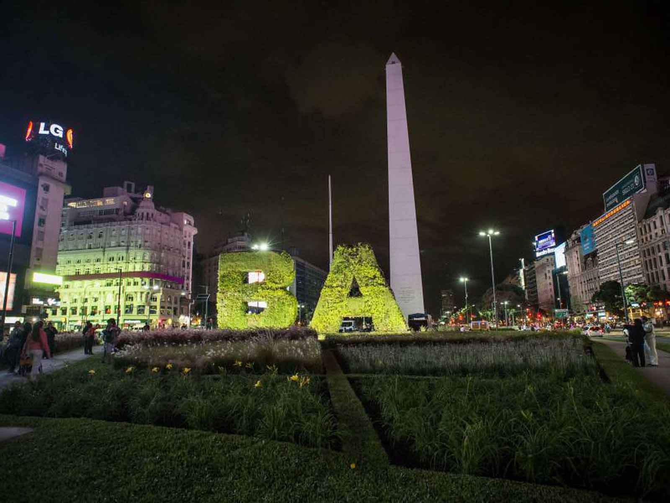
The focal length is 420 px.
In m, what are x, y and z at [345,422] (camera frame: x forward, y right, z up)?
(6.20, 0.15, -2.54)

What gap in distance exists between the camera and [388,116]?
115ft

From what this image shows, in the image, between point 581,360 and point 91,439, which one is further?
point 581,360

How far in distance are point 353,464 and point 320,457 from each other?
442 mm

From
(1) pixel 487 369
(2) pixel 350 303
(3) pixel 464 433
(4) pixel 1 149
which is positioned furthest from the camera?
(4) pixel 1 149

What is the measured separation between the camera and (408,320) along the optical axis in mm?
31359

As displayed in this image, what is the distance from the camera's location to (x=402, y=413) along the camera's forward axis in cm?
669

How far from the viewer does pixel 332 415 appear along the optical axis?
22.0 ft

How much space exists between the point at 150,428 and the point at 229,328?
592 inches

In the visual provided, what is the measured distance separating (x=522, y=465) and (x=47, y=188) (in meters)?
95.4

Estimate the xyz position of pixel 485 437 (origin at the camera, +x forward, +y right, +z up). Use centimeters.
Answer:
(519, 186, -231)

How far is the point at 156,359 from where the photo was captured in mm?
12289

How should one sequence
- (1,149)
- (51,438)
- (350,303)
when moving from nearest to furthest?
(51,438) → (350,303) → (1,149)

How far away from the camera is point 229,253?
74.0 ft

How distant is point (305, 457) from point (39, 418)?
17.2 ft

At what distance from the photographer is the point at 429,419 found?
20.4 feet

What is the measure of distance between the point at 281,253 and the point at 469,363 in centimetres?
1290

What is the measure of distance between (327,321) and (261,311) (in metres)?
3.65

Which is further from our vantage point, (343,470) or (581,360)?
(581,360)

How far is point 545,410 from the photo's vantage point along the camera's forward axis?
6539mm

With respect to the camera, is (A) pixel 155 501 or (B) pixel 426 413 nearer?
(A) pixel 155 501

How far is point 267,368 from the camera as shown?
1058 centimetres

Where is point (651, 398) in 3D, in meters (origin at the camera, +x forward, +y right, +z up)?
(7.57, 5.72, -2.66)
